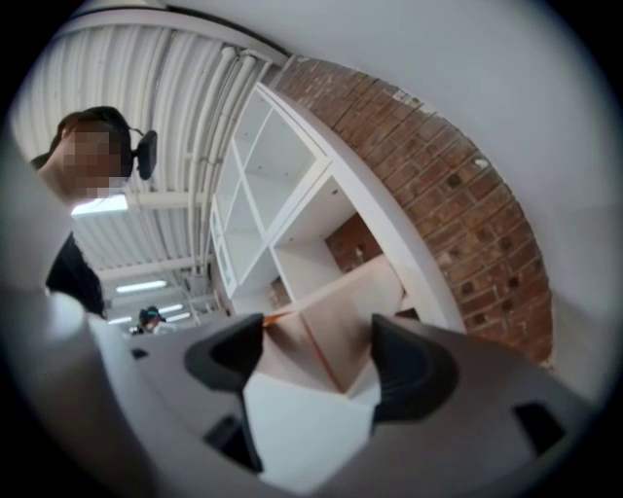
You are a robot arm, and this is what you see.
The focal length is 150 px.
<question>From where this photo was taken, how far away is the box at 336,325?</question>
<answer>8.0 centimeters</answer>
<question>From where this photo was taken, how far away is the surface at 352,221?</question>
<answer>53.5 centimeters</answer>
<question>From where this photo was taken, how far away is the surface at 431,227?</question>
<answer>35.3 centimeters</answer>
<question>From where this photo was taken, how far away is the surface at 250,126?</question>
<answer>54.9 centimeters</answer>
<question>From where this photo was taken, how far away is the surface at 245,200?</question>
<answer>60.3 centimeters</answer>
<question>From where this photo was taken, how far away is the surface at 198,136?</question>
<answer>86.4 centimeters</answer>
